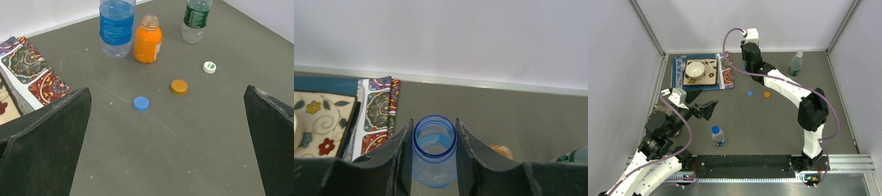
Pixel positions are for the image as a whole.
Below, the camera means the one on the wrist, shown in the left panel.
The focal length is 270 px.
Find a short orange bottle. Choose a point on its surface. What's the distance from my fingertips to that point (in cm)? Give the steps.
Where the fingertips would meet: at (166, 93), depth ≈ 14.9 cm
Short orange bottle: at (148, 41), depth ≈ 63.1 cm
Forward = object depth − fingertip depth = 63.1 − 14.9 = 48.2 cm
Right of the fingertips ≈ -3.9 cm
Down from the fingertips ≈ -6.0 cm
Distance = √(forward² + right² + down²) = √(48.2² + (-3.9)² + (-6.0)²) = 48.7 cm
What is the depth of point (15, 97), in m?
0.546
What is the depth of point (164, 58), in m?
0.705
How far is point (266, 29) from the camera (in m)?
0.880
